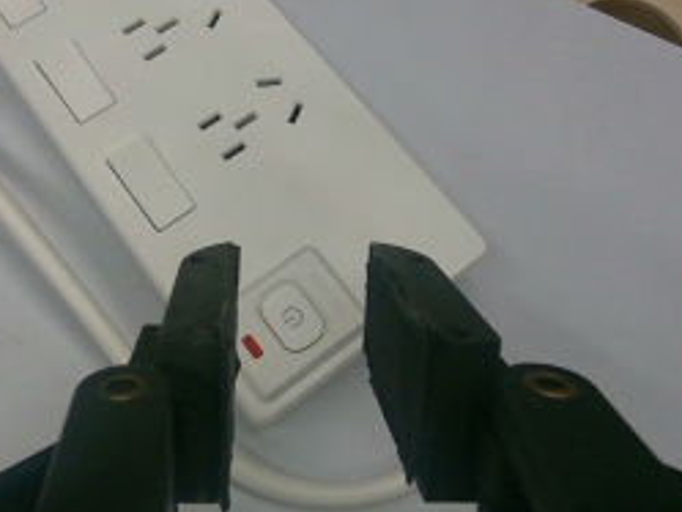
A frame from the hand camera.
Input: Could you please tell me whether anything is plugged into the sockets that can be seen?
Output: No, the sockets in view are empty.
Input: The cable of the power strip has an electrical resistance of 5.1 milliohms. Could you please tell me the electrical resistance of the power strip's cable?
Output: The cable's electrical resistance is 5.1 milliohms.
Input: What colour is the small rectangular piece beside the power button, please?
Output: Red
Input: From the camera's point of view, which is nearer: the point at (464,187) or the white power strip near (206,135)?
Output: The white power strip near (206,135).
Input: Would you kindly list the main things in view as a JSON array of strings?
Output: ["power strip", "cable", "gripper jaws", "pale surface", "brown rounded object at the top right edge"]
